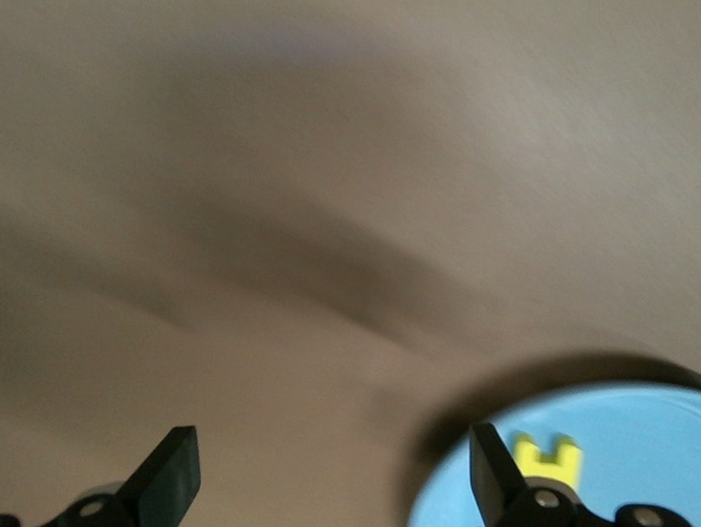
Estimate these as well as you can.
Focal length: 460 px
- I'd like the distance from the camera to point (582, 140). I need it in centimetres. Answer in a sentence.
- Point (582, 140) is at a depth of 17.9 centimetres.
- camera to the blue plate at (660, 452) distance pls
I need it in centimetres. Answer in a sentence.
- In this image, the depth of the blue plate at (660, 452) is roughly 22.0 centimetres.
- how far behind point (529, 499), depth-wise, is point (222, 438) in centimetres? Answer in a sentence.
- The depth gap between point (529, 499) and the farther point (222, 438) is 15.0 centimetres.
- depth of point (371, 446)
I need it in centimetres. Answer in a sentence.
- The scene depth at point (371, 446) is 24.3 centimetres.
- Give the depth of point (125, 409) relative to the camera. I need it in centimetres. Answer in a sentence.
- From the lens, point (125, 409) is about 25.3 centimetres away.
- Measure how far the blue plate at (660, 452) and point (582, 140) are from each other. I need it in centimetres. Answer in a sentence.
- As the crow flies, the blue plate at (660, 452) to point (582, 140) is 16.0 centimetres.
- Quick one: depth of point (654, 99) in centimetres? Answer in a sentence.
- The camera is separated from point (654, 99) by 17.1 centimetres.
